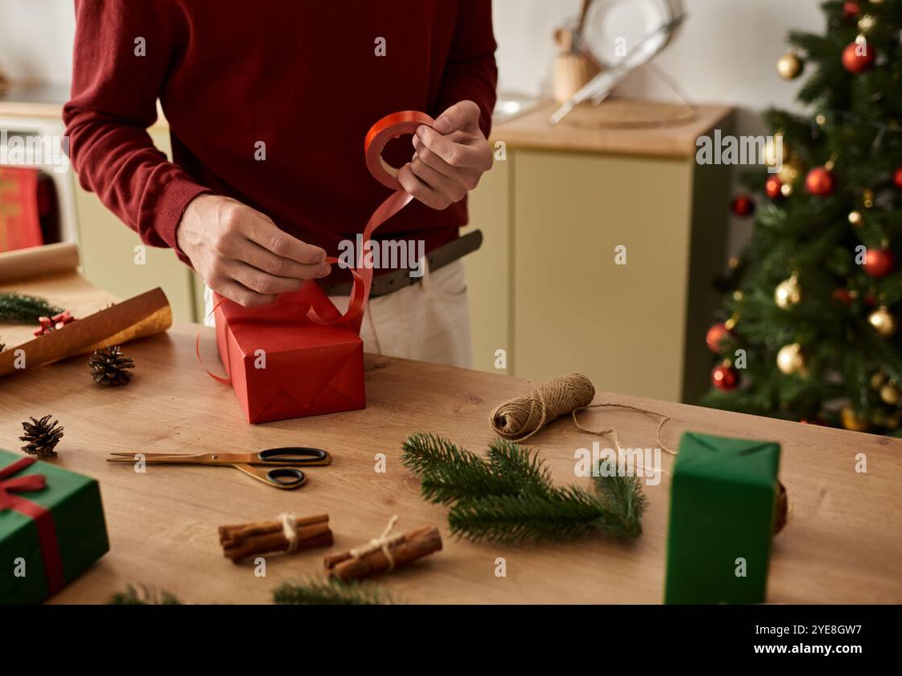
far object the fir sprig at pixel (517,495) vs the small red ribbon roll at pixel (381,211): small red ribbon roll
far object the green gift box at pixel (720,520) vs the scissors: scissors
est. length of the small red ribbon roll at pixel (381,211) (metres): 0.2
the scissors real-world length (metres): 0.2
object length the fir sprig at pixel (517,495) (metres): 0.2
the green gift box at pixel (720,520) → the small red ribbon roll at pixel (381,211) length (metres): 0.5
